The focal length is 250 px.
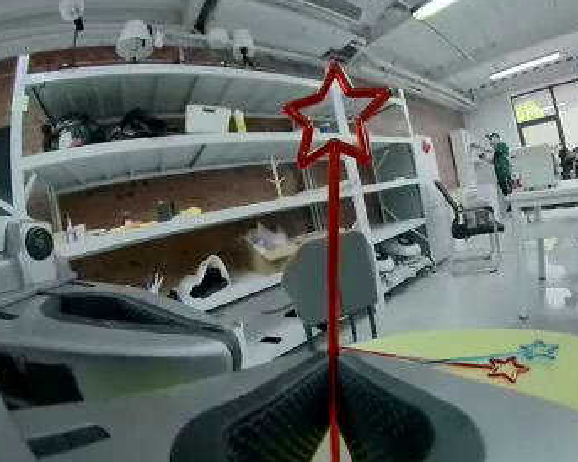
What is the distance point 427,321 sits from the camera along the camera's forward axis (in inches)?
69.60

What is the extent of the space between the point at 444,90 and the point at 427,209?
2.79m

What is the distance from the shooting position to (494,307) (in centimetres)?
157.4

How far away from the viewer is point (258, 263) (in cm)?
171.2

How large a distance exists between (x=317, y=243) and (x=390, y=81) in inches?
136.01

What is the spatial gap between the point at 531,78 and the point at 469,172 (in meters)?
2.73

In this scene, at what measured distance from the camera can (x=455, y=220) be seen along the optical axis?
2.37 m

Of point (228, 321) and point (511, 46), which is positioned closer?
point (228, 321)

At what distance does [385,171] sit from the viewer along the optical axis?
2.96 meters

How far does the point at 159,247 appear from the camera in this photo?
191.3 cm

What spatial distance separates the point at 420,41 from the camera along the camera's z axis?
2856 mm

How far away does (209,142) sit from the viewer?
4.777 feet

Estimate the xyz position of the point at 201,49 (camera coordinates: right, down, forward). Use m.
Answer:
(-0.892, -1.703, 2.119)

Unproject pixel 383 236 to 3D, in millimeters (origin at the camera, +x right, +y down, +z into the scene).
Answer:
(860, 57, 2223)

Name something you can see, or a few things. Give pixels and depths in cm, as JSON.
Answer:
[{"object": "chair", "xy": [359, 275], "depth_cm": 120.9}]

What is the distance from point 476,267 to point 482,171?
371.7cm

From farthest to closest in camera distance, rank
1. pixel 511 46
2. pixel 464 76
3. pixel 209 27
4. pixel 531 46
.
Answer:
pixel 464 76 > pixel 511 46 > pixel 531 46 > pixel 209 27
